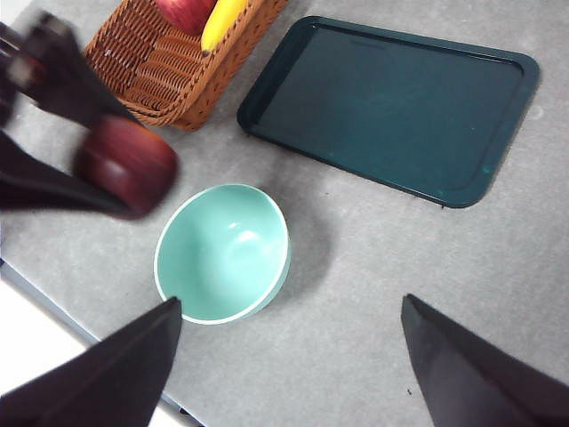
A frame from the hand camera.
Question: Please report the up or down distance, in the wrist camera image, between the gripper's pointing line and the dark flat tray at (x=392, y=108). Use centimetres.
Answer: Up by 2.5 cm.

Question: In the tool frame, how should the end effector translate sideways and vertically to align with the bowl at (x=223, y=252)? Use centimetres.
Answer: Left by 6.4 cm and down by 9.9 cm.

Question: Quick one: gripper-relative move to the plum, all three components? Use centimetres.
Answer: Left by 8.3 cm, up by 1.8 cm and forward by 9.5 cm.

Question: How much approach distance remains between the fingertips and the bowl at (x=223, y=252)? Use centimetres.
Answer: 23.4 cm.

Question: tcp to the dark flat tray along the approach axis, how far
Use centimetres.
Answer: 29.8 cm.

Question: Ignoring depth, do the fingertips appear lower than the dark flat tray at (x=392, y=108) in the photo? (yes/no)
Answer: Yes.

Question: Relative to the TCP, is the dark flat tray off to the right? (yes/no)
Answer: Yes.

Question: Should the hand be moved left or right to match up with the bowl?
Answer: Left.

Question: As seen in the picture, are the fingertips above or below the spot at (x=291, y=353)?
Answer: Above.

